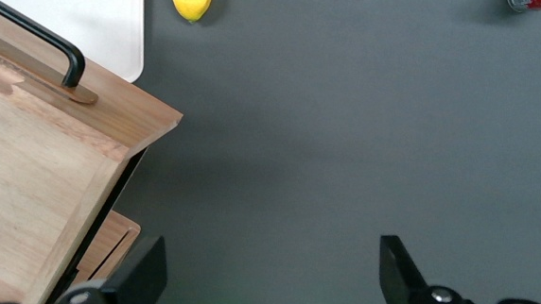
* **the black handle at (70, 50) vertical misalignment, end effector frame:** up by 89 mm
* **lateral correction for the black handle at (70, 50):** left
